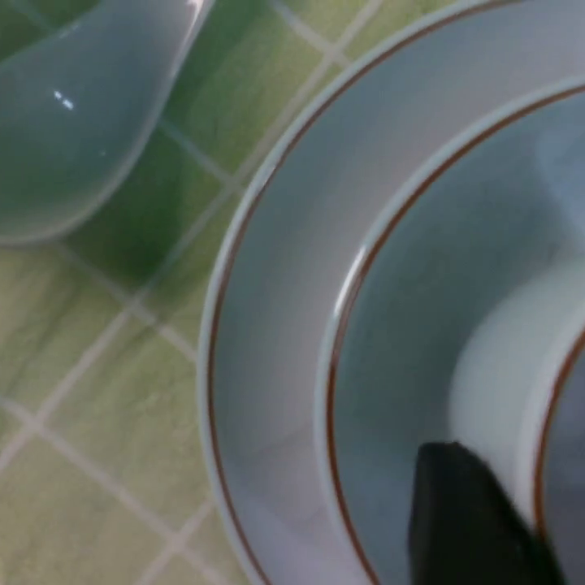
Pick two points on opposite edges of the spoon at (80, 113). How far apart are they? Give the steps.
Actual span ≈ 3.7 cm
Edges: (22, 50), (130, 168)
Span in the image = √((130 − 22)² + (168 − 50)²) = 160 px
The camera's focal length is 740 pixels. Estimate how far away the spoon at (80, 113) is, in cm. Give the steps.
Distance from the camera = focal length × actual span ÷ span in the image = 740 × 3.7 ÷ 160 = 17.1 cm
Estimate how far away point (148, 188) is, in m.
0.18
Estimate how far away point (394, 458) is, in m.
0.14
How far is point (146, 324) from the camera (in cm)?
18.4
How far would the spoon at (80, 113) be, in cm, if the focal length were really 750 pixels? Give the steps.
Distance from the camera = focal length × actual span ÷ span in the image = 750 × 3.7 ÷ 160 = 17.3 cm
